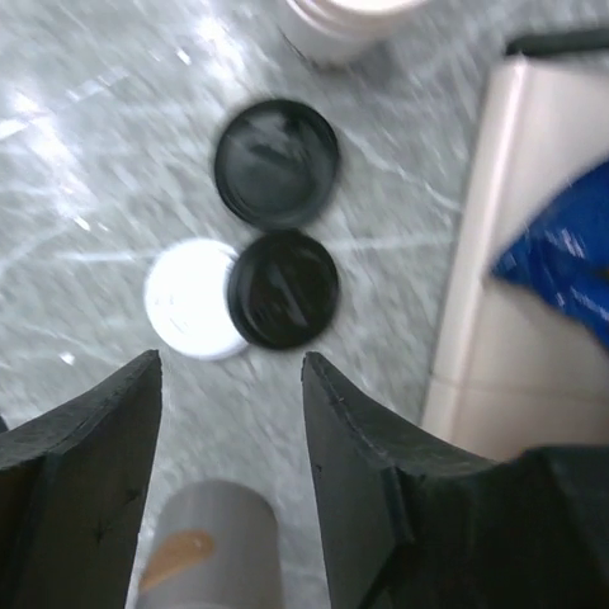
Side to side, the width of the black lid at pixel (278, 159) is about 3.4 inches.
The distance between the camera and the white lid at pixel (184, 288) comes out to 14.3 inches.
